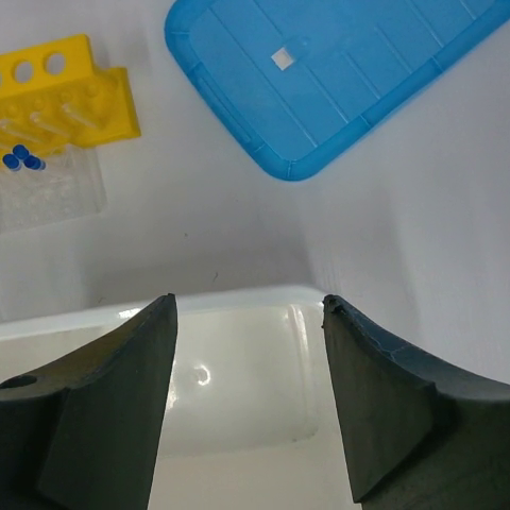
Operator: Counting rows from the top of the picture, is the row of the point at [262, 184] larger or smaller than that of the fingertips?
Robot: smaller
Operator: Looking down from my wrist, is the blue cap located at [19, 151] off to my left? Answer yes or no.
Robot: yes
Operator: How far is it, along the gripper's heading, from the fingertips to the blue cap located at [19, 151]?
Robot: approx. 9.7 inches
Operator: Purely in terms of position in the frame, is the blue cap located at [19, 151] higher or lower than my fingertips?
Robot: higher
